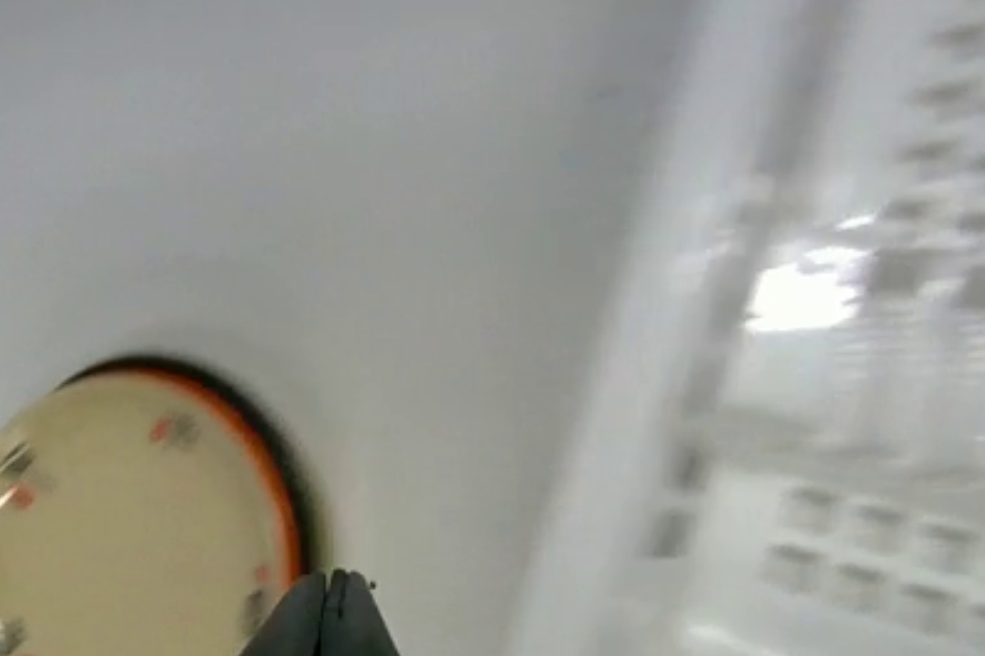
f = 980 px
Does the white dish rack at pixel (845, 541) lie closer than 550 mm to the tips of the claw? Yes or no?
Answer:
Yes.
